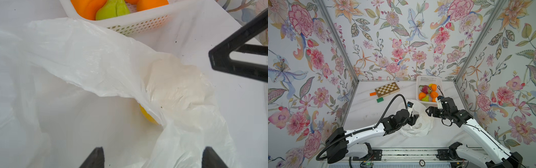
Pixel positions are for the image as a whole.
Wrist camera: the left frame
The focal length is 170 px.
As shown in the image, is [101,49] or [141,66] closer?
[101,49]

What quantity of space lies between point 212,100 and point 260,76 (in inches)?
4.92

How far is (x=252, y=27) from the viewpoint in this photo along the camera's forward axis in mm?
101

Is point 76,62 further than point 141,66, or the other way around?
point 141,66

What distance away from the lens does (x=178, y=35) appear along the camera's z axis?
41.2 centimetres

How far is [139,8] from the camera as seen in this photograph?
36.7cm

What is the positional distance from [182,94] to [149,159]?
83mm

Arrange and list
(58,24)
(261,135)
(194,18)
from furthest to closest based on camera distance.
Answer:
(194,18), (261,135), (58,24)

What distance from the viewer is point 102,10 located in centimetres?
31.6

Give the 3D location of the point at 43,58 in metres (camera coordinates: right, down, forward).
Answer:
(-0.078, -0.022, 0.158)

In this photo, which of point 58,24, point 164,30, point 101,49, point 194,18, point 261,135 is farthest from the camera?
point 194,18

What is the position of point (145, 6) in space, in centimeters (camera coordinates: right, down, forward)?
(2.5, -15.9, 35.7)

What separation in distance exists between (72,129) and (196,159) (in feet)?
0.60

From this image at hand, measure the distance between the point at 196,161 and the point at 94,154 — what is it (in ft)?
0.45

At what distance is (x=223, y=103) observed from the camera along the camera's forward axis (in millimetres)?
350

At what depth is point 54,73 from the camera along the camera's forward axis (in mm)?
168

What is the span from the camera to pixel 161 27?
40.8 cm

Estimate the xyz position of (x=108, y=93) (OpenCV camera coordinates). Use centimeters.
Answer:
(-2.7, 0.8, 19.9)

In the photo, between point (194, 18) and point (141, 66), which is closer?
point (141, 66)

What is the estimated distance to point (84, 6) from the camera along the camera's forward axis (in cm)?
32.0

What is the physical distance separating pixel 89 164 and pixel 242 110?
36.6 centimetres

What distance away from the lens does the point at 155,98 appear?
220 millimetres

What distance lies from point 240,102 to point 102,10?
0.34 meters
